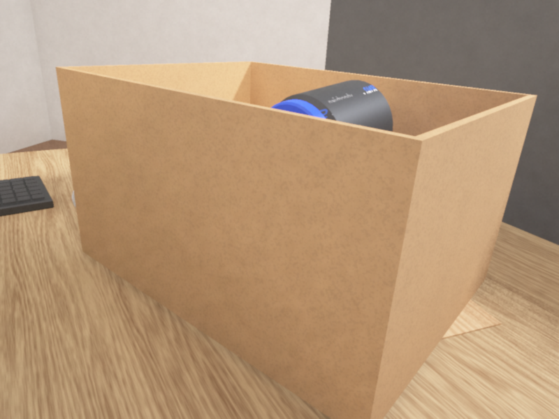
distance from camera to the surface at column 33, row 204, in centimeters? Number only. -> 63.4
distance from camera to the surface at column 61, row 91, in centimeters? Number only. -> 45.4
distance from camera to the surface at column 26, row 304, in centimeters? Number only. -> 43.2
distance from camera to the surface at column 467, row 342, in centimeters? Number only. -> 41.4
